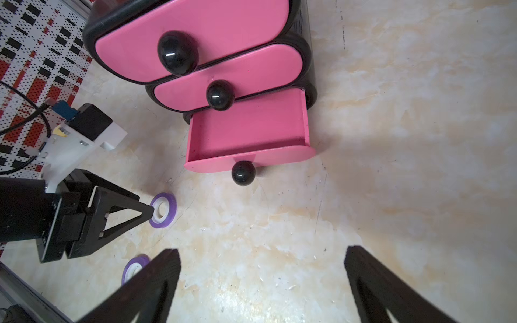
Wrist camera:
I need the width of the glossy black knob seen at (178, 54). 3.0 centimetres
